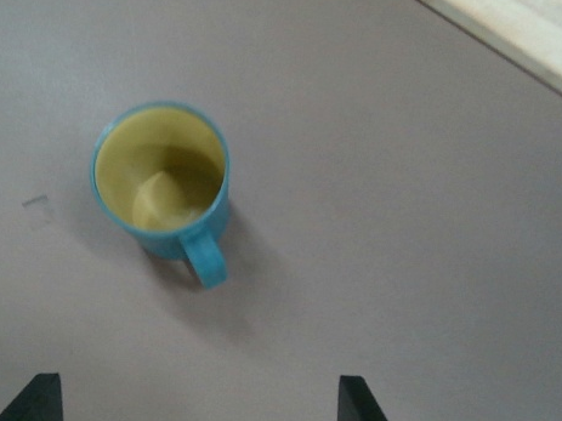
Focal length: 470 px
The forward offset of the cup from the gripper's fingertips along the approach axis is 8 inches.
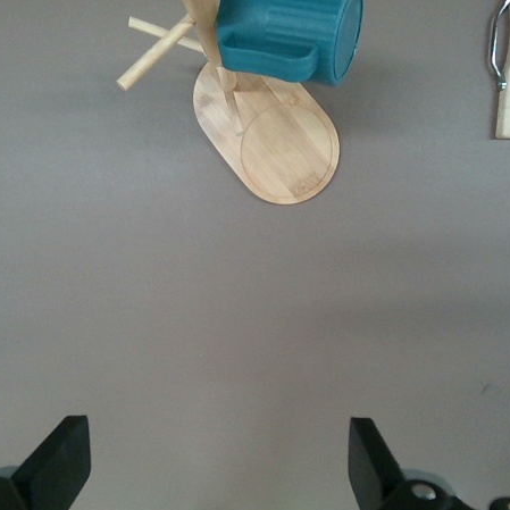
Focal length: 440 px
The forward offset of the cup from the gripper's fingertips along the approach axis is 7 inches.
